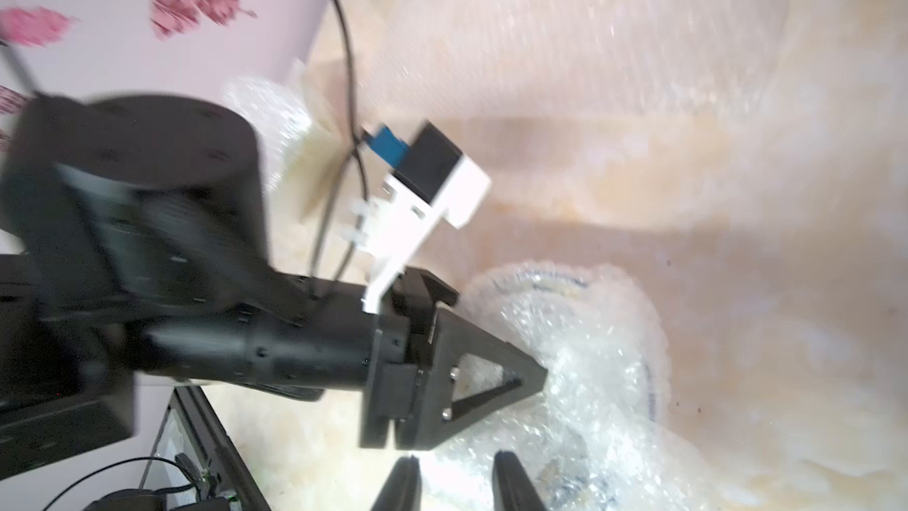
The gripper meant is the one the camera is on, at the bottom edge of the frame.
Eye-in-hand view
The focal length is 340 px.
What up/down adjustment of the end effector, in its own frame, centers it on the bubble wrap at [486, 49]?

12.9cm up

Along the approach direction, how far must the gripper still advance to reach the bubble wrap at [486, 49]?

34.2cm

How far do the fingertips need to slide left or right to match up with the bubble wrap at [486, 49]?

2.6cm to the right

